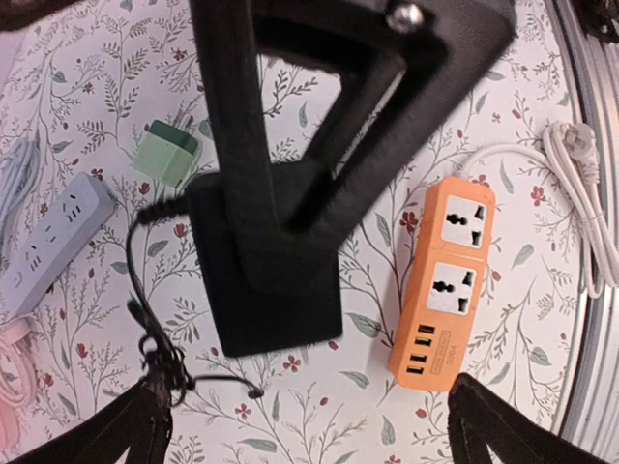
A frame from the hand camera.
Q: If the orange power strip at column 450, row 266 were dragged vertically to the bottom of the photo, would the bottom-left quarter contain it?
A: no
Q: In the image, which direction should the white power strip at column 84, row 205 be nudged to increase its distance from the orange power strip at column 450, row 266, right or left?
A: left
